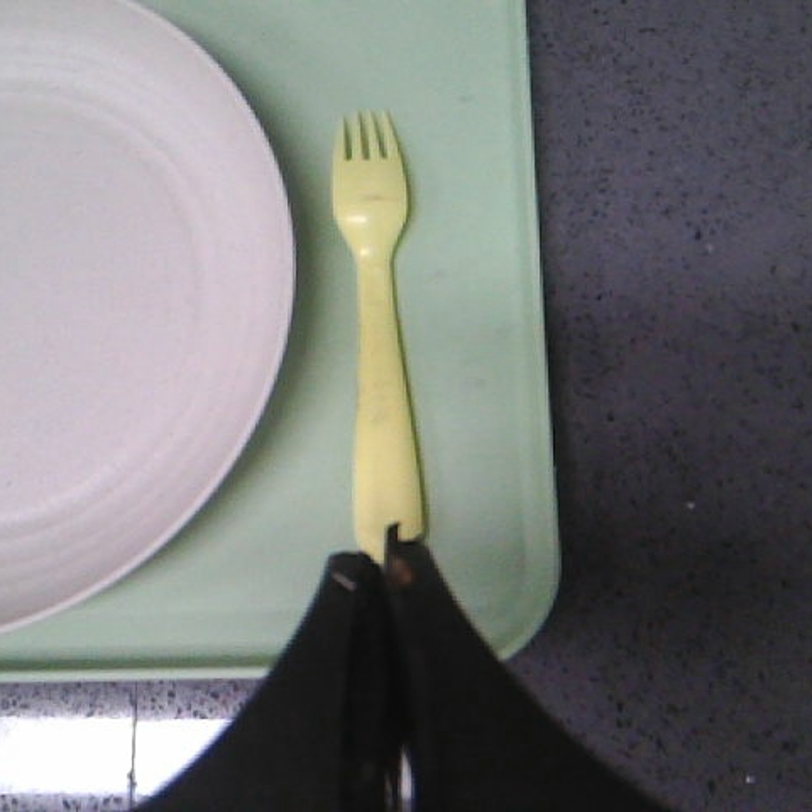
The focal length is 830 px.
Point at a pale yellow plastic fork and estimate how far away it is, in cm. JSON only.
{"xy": [367, 164], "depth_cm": 29.3}
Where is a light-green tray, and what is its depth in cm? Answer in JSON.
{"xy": [213, 608], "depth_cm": 26.8}
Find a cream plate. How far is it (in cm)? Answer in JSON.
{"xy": [60, 362], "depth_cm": 28.8}
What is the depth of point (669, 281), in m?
0.282
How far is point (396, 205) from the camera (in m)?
0.289
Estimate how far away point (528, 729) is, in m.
0.072
